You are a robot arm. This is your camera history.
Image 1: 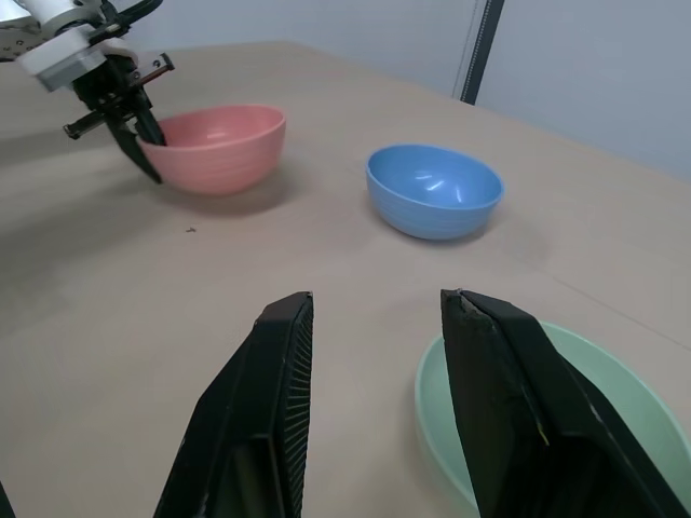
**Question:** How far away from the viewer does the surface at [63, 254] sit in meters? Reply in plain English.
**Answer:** The z-distance from the camera to the surface at [63, 254] is 0.328 meters.

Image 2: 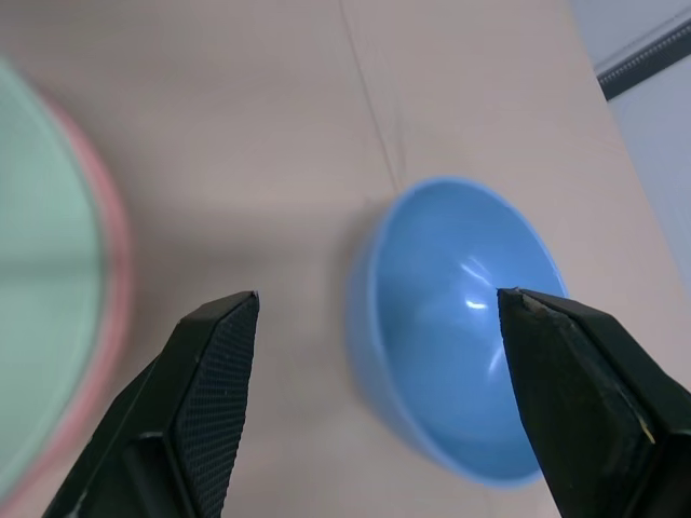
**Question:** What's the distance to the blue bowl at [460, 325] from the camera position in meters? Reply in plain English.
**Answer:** The estimated depth of the blue bowl at [460, 325] from the camera is 0.269 meters.

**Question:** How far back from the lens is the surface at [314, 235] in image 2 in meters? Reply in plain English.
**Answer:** The surface at [314, 235] in image 2 appears at a camera distance of 0.238 meters.

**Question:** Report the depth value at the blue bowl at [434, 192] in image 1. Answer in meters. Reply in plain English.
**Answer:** The distance between the lens and the blue bowl at [434, 192] in image 1 is 0.449 meters.

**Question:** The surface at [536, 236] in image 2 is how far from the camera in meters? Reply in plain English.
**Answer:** The camera's distance to the surface at [536, 236] in image 2 comes out to 0.268 meters.

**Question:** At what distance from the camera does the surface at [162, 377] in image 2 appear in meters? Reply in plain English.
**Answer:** The estimated depth of the surface at [162, 377] in image 2 from the camera is 0.066 meters.

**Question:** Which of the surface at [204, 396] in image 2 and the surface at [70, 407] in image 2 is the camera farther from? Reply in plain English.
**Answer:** Of the surface at [204, 396] in image 2 and the surface at [70, 407] in image 2, the camera is farther from the surface at [70, 407] in image 2.

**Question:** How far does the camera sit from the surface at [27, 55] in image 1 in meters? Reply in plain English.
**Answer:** Measured from the camera, the surface at [27, 55] in image 1 is 0.296 meters away.

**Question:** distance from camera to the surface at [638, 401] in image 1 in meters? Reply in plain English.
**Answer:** Relative to the camera, the surface at [638, 401] in image 1 sits at a depth of 0.231 meters.

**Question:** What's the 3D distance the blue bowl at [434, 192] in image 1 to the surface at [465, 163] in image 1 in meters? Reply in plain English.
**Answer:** From the blue bowl at [434, 192] in image 1 to the surface at [465, 163] in image 1 it is 0.044 meters.

